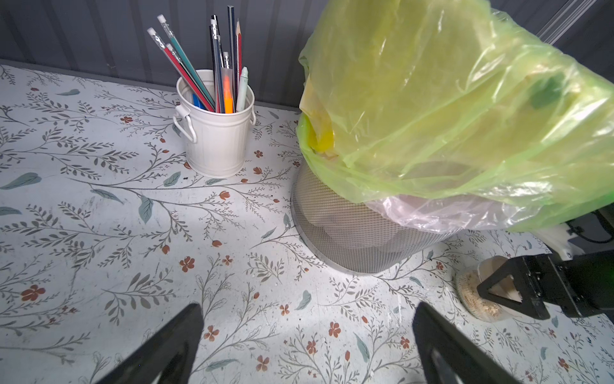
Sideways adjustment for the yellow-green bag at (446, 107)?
right 72 mm

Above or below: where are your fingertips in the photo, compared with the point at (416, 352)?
above

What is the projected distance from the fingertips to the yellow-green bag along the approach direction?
55 mm

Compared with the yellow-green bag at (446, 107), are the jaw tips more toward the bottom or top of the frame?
bottom

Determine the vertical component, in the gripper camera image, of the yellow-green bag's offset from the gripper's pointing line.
up 74 mm

